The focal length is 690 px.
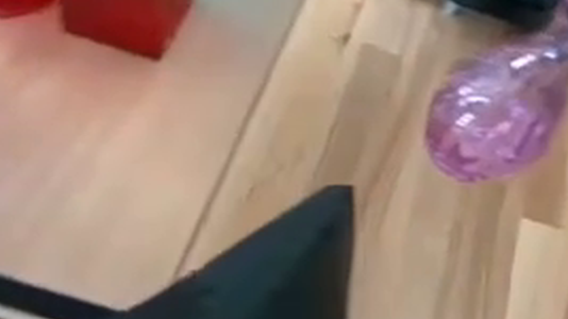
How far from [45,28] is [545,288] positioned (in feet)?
1.22

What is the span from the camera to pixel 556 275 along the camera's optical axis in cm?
50.6

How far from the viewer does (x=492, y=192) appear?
53.4cm

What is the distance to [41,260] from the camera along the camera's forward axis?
0.33 metres

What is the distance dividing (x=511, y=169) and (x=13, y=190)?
0.23 metres

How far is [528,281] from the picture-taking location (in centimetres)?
50.1

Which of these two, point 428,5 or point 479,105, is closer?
point 479,105

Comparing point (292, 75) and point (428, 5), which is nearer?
point (292, 75)

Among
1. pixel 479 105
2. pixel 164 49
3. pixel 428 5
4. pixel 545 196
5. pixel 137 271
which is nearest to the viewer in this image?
pixel 479 105

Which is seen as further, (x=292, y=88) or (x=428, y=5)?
(x=428, y=5)

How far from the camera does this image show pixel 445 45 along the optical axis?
0.60 metres

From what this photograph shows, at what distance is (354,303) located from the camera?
1.591 feet

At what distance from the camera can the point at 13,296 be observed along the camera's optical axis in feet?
0.96

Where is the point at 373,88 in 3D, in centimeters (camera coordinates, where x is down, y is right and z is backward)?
(-5.9, 7.5, -57.1)

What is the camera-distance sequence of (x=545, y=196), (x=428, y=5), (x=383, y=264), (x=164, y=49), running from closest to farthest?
1. (x=164, y=49)
2. (x=383, y=264)
3. (x=545, y=196)
4. (x=428, y=5)

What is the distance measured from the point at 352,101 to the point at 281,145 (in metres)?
0.07

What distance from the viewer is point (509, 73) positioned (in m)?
0.29

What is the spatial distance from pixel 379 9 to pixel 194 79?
0.28 meters

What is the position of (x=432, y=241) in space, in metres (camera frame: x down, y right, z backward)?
(0.061, 0.111, -0.510)

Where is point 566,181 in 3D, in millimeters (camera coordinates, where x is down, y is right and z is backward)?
(21, 235, -545)

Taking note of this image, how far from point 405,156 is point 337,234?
0.46 meters

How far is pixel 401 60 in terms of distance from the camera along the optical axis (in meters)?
0.59

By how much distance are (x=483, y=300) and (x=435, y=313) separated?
0.127ft
